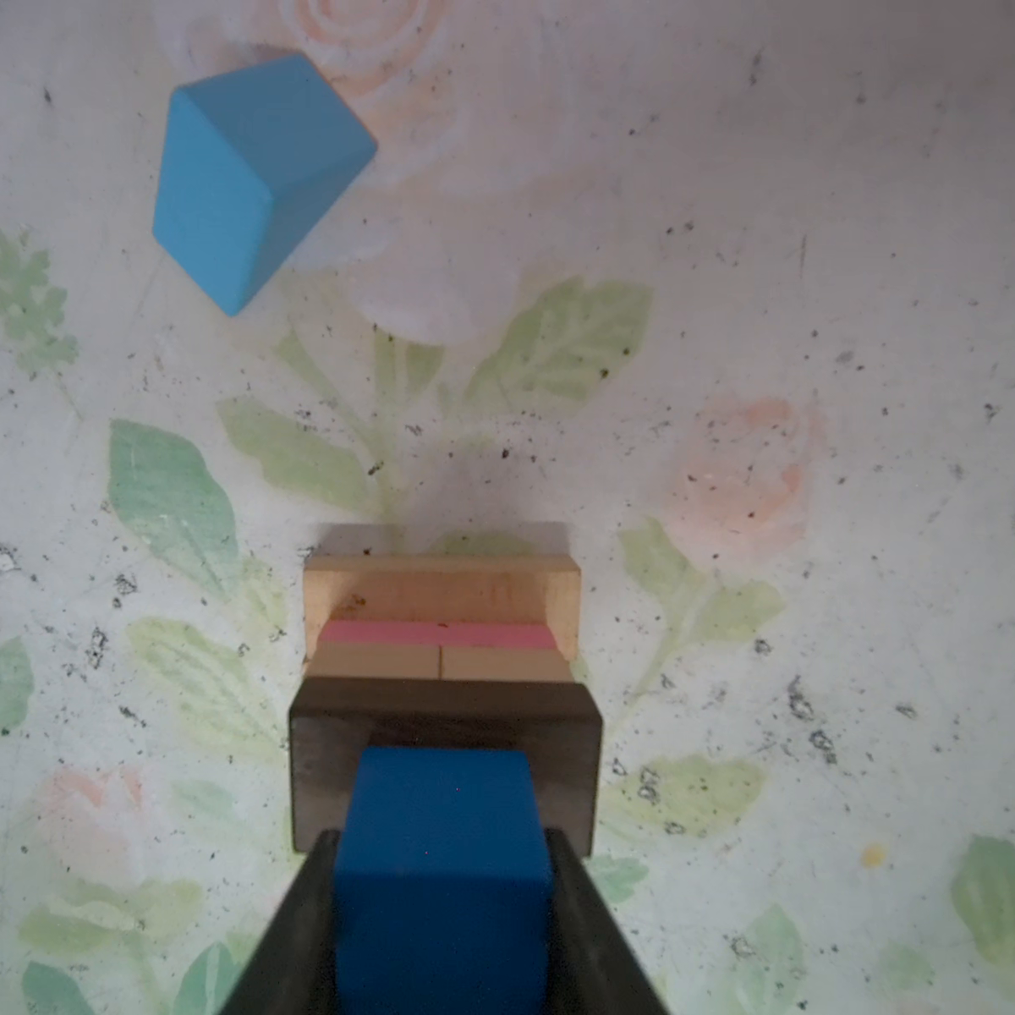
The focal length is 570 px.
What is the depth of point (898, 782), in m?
0.181
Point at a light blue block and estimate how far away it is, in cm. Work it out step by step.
Position in the image: (267, 145)
Opposite edges: (165, 249), (320, 74)
Apparent size = √((320 − 165)² + (249 − 74)²) = 234 px
Actual size ≈ 5.5 cm
Depth = focal length × actual size ÷ apparent size = 570 × 5.5 ÷ 234 = 13.4 cm
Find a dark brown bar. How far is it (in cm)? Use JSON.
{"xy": [347, 713], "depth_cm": 10.7}
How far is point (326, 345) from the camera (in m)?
0.153
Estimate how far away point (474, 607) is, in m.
0.153
